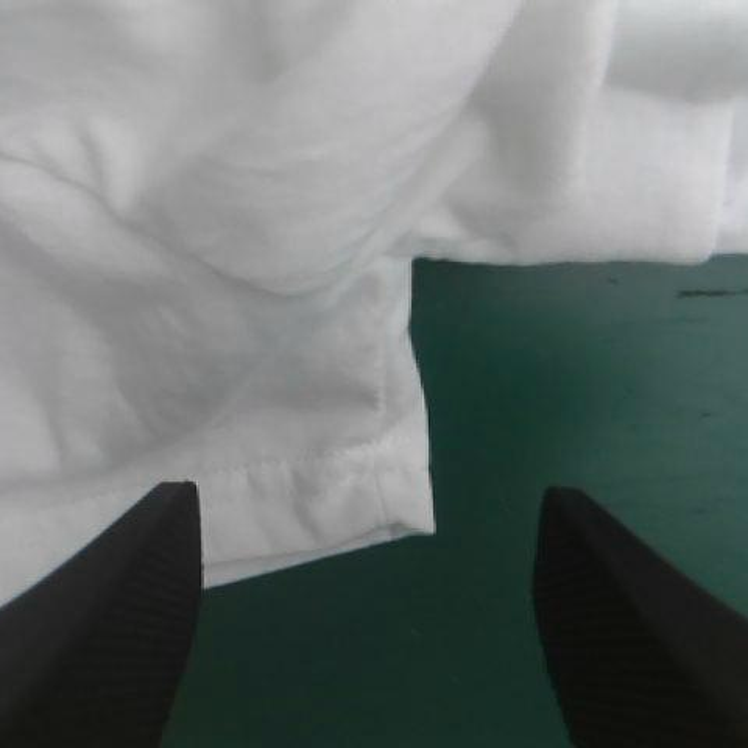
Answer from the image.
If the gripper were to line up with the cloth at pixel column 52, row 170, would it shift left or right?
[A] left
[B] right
A
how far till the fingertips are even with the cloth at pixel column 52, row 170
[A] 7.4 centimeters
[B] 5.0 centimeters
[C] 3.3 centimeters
B
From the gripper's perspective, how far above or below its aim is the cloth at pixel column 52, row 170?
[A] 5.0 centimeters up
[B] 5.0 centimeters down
A
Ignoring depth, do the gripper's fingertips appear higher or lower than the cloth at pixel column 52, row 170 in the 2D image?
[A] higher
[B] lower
B
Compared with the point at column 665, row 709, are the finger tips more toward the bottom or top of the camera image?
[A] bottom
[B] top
B
